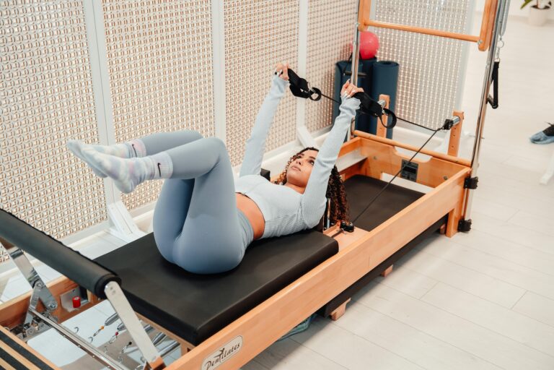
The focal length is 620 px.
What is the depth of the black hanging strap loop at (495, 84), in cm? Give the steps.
Edge pixels: (494, 61), (493, 109)
Real size ≈ 24.4 cm
Size in the image = √((494 − 493)² + (109 − 61)²) = 48 px
Depth = focal length × real size / size in the image = 620 × 24.4 / 48 = 315.2 cm
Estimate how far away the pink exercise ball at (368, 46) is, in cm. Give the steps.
Edge pixels: (368, 30), (368, 59)
Real size ≈ 21.5 cm
Size in the image = 59 − 30 = 29 px
Depth = focal length × real size / size in the image = 620 × 21.5 / 29 = 459.7 cm
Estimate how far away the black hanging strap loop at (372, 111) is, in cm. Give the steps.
Edge pixels: (353, 95), (396, 121)
Real size ≈ 22.3 cm
Size in the image = √((396 − 353)² + (121 − 95)²) = 50 px
Depth = focal length × real size / size in the image = 620 × 22.3 / 50 = 276.5 cm
